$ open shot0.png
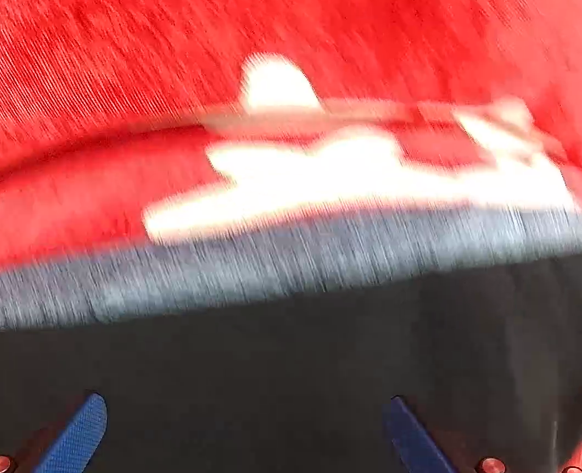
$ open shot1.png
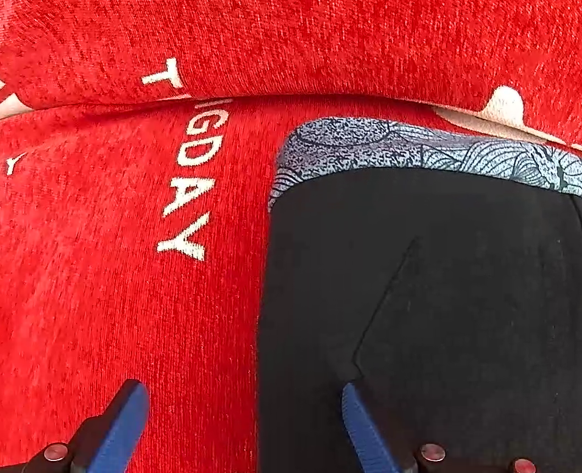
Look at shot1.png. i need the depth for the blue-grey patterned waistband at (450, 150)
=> 14 cm
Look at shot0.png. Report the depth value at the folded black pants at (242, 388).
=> 13 cm
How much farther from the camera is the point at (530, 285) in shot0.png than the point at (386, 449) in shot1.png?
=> 11 cm
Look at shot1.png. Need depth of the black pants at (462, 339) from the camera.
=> 12 cm
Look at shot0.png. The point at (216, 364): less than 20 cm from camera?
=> yep
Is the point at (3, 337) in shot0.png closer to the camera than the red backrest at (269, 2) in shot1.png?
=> yep
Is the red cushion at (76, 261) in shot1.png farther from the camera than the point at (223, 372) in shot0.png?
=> yep
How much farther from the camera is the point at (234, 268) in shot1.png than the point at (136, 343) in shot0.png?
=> 6 cm
